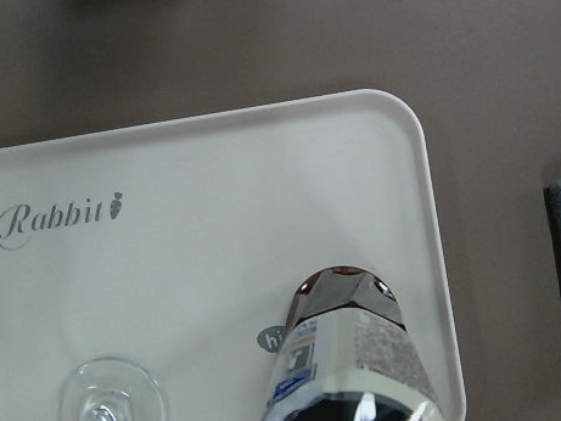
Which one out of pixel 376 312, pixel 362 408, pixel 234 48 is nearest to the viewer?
pixel 362 408

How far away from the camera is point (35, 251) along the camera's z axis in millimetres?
372

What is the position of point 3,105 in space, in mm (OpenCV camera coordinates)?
(-182, -69, 377)

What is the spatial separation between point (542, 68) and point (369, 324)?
0.218 meters

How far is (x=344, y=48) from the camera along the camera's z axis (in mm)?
351

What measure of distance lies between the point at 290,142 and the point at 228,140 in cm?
4.0

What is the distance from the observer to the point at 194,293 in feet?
1.178

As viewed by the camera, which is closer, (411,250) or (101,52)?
(411,250)

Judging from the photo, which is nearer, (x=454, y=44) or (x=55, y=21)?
(x=454, y=44)

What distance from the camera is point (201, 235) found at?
1.179ft

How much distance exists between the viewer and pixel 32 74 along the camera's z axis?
375 mm

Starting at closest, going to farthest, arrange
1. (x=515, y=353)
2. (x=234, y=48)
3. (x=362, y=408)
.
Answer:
(x=362, y=408), (x=515, y=353), (x=234, y=48)

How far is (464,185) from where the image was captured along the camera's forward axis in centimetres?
33.9

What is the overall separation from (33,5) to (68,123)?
82 millimetres

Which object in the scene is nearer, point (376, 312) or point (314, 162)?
point (376, 312)

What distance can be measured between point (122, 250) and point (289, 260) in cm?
10.7

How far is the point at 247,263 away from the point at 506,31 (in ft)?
0.707

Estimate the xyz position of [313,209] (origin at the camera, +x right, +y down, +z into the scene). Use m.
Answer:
(0.021, 0.000, 0.351)

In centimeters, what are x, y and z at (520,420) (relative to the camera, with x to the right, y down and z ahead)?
(14.4, 12.6, 33.2)

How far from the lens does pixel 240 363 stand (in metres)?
0.354

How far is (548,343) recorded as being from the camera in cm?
33.1

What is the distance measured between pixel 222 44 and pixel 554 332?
0.271 meters

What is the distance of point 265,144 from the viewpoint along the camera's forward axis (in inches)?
13.97
